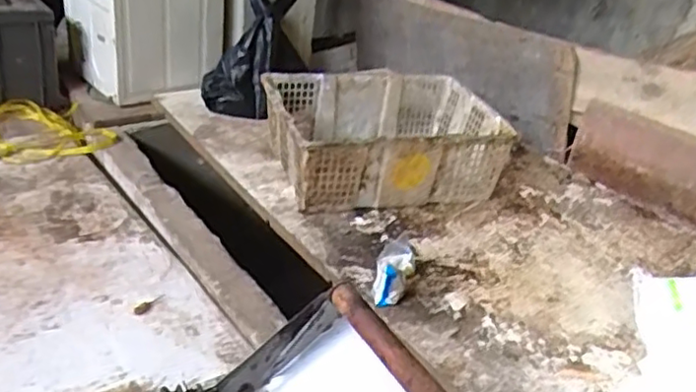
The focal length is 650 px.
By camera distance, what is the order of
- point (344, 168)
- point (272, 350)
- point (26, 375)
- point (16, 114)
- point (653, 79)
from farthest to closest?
point (16, 114), point (653, 79), point (344, 168), point (26, 375), point (272, 350)

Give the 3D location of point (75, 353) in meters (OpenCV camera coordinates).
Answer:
(-0.385, 0.222, 0.921)

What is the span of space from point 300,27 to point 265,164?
58.0 cm

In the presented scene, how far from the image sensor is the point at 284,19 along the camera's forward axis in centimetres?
175.4

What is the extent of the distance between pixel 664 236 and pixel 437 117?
0.576 meters

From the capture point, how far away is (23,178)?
1332mm

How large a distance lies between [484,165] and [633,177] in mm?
398

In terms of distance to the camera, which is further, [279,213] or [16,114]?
[16,114]

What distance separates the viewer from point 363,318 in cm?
53.4

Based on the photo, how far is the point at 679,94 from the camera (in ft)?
4.564

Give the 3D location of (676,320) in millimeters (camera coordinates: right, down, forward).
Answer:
(470, 178, 933)

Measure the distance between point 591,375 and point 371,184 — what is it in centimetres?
53.1

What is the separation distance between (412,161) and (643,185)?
585mm

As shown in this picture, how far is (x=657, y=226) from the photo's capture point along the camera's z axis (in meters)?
1.393

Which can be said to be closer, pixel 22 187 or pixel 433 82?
pixel 22 187

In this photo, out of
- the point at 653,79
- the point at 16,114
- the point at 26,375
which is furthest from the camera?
the point at 16,114

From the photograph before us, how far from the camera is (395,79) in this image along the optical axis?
5.060ft

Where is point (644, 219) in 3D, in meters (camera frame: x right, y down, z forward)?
(0.641, 0.050, 1.411)

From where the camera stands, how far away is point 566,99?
1.599m

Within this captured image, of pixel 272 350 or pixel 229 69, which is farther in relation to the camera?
pixel 229 69

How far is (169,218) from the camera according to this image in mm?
1253

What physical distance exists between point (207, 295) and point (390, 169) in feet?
1.414

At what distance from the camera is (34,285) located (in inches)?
41.28
